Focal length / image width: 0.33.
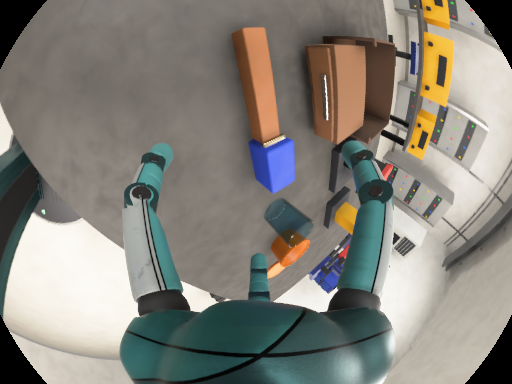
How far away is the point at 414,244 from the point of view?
8.799ft

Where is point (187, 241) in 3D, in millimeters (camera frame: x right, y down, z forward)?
(-111, 81, 255)

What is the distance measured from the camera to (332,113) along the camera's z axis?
20.8cm

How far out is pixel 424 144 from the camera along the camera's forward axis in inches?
44.88

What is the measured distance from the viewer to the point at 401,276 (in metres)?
3.145

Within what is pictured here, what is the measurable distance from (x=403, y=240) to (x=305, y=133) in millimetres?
4631

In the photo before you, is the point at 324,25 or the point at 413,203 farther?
the point at 413,203

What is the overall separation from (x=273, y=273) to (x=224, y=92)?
22.43 inches

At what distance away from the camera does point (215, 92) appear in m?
0.161

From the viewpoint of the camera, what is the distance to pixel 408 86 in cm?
188.5

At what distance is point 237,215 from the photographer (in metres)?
0.291

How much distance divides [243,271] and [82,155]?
0.434 metres

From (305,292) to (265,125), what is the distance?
4.715 metres

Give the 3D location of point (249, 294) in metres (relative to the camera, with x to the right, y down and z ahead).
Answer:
(-0.005, 0.086, 0.126)

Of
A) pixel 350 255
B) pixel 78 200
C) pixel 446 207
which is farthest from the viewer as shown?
pixel 446 207

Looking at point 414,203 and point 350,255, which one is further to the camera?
point 414,203

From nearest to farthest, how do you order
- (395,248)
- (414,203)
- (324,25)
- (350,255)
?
(350,255), (324,25), (414,203), (395,248)

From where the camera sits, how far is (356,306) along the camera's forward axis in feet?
0.126

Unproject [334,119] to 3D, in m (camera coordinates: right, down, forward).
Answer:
(0.114, -0.105, 0.215)

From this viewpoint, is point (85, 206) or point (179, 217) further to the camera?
point (179, 217)

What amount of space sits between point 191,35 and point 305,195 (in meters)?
0.372

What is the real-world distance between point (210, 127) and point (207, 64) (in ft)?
0.239

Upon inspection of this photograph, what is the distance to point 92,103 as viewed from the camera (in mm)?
91
